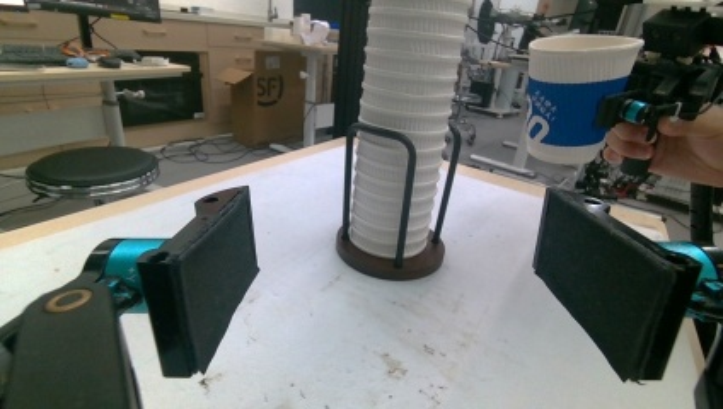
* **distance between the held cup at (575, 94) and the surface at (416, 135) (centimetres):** 12.8
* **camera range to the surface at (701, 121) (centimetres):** 29.9
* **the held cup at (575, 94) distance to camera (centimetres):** 28.8
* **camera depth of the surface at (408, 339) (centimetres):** 26.4
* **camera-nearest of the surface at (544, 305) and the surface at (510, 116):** surface at (544, 305)
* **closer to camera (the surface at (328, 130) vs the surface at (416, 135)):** surface at (416, 135)
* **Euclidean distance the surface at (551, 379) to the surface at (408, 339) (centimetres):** 9.7
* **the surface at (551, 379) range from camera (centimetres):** 24.4
